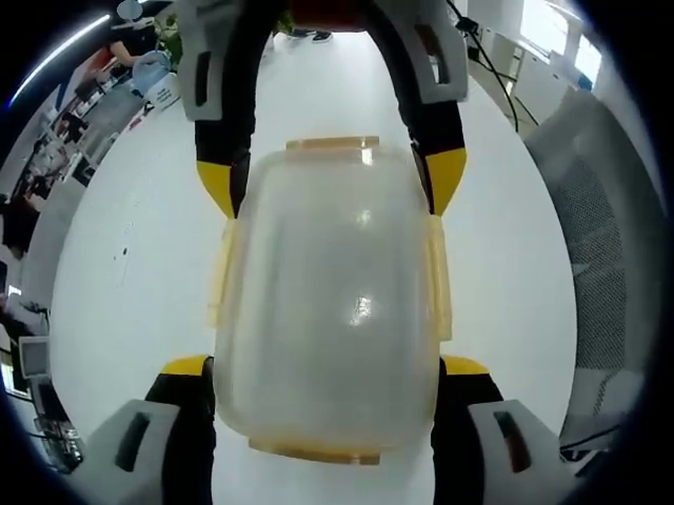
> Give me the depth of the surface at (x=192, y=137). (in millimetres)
I'd say 291 mm.
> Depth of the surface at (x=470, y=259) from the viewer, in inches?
Roughly 6.5 in from the viewpoint.
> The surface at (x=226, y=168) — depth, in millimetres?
It's about 97 mm away.
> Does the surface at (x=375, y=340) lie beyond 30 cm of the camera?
No.
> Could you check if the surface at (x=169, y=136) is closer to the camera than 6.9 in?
No.
